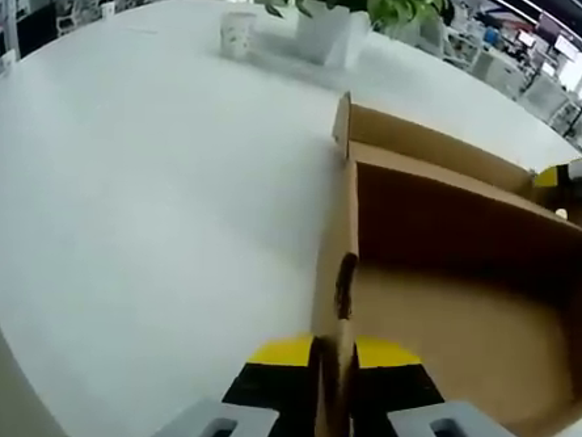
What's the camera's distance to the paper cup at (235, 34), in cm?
41.9 cm
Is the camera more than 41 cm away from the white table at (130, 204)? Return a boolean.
False
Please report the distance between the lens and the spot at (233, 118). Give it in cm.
31.4 cm
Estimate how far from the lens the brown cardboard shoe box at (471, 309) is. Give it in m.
0.178 m
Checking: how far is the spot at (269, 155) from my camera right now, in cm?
27.7 cm
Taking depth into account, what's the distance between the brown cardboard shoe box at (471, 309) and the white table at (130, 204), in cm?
29.9 cm
